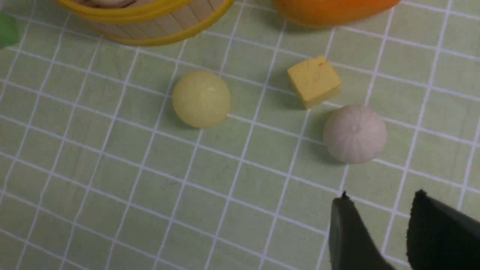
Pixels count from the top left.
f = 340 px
**Suppose the green cube at 9,33 stays put and the yellow bun at 200,96 gets nudged toward it. Seen from the camera, does the yellow bun at 200,96 slide right or left?**
Left

**A robot computes the horizontal offset from the green cube at 9,33 to the yellow bun at 200,96 in image pixels, with x increasing rightward. Is that offset positive or negative?**
Positive

**Does a leftward nudge carry the off-white bun at 355,129 away from the centre or toward the centre of the image?**
Toward the centre

**Where should a robot be, right or left of the off-white bun at 355,129, to push it away from the side edge of the picture it's nearest?**
Right

